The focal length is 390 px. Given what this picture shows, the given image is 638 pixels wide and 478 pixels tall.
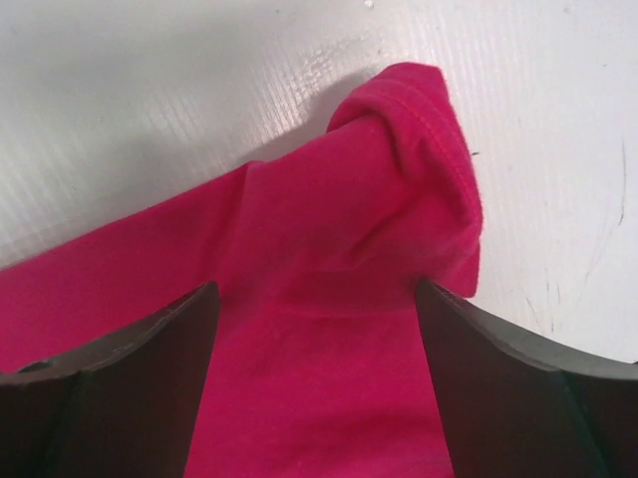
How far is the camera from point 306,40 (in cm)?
16.0

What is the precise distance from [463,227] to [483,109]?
66 millimetres

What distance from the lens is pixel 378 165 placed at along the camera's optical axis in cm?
15.2

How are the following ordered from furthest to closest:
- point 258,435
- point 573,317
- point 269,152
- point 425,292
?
point 573,317 → point 258,435 → point 269,152 → point 425,292

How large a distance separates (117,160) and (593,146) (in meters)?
0.23

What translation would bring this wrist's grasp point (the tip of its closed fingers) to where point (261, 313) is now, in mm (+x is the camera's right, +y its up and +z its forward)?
(-25, -15, 24)

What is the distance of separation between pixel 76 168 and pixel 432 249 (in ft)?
0.49

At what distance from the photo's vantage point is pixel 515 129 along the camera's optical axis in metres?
0.19

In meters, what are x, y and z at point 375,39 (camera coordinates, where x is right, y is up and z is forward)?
(0.023, 0.085, 0.165)

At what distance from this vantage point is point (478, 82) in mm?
180

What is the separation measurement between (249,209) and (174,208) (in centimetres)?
3.2

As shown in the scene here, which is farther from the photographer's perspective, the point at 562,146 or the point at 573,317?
the point at 573,317

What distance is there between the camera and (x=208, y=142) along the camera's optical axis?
164mm

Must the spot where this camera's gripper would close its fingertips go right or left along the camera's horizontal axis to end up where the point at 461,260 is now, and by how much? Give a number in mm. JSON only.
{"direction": "right", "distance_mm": 63}

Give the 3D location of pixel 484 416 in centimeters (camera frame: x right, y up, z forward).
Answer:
(3.8, -4.1, 9.0)

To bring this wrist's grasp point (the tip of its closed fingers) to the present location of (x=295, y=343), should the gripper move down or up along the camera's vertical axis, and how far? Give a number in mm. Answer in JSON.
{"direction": "down", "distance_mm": 32}

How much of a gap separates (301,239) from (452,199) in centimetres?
6.2

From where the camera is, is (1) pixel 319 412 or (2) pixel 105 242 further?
(1) pixel 319 412

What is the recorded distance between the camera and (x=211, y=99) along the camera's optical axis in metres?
0.16

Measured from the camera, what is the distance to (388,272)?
168 millimetres

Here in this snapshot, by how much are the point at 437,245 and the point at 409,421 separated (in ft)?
0.35

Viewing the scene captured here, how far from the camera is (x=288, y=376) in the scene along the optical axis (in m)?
0.19

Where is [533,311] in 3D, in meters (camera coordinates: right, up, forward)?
(0.127, -0.043, 0.231)

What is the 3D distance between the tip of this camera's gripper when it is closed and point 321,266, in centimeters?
1.7

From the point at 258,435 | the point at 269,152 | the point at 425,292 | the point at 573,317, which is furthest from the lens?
the point at 573,317

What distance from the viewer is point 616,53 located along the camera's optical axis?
7.54 inches

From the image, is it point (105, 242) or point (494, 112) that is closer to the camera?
point (105, 242)
